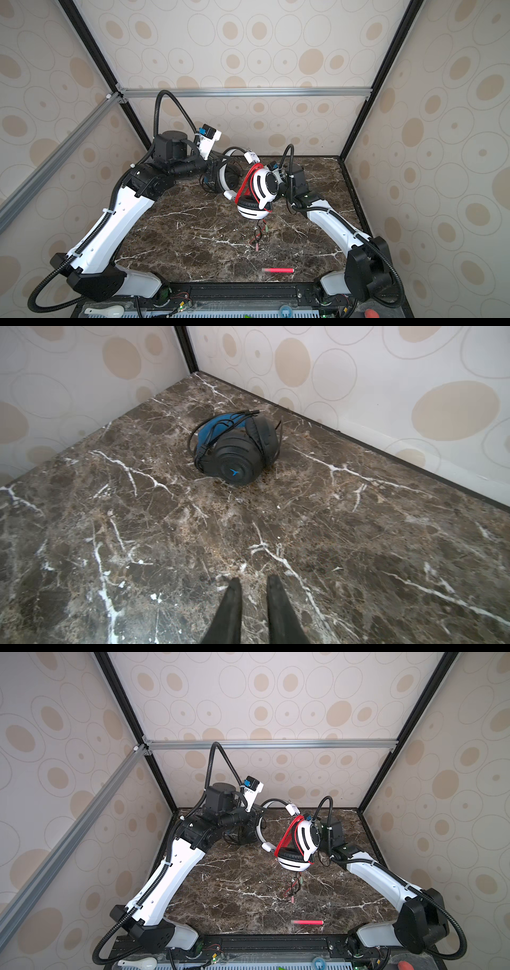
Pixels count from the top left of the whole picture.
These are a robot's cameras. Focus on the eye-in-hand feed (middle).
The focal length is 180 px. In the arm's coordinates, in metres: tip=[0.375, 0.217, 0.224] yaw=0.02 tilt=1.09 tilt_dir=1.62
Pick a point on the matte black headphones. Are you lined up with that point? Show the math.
Matte black headphones: at (237, 455)
Where the gripper would land, going straight down: (263, 607)
Gap right in the image ~ -0.035 m
Gap up in the image ~ 0.206 m
Image right, in the arm's axes = (cos(yaw), sin(yaw)) = (cos(0.02), sin(0.02)) = (1.000, 0.020)
Image up, in the arm's axes = (-sin(yaw), cos(yaw)) = (-0.020, 1.000)
Move = gap right * image right + gap up * image up = -0.035 * (1.000, 0.020) + 0.206 * (-0.020, 1.000) = (-0.039, 0.205) m
New position = tip + move = (0.375, 0.217) + (-0.039, 0.205) = (0.336, 0.422) m
Length of the move = sqrt((-0.039)**2 + 0.205**2) = 0.209 m
Lined up (within 0.02 m)? 0.209 >= 0.02, so no
